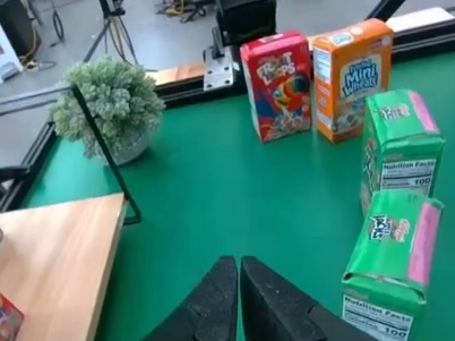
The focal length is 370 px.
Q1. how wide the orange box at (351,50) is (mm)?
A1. 82

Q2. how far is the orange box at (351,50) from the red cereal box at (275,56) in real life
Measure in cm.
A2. 8.2

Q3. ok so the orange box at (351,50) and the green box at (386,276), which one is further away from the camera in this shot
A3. orange box

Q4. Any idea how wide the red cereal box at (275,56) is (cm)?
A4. 7.6

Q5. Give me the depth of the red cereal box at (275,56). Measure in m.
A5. 0.420

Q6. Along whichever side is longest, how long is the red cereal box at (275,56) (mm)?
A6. 123

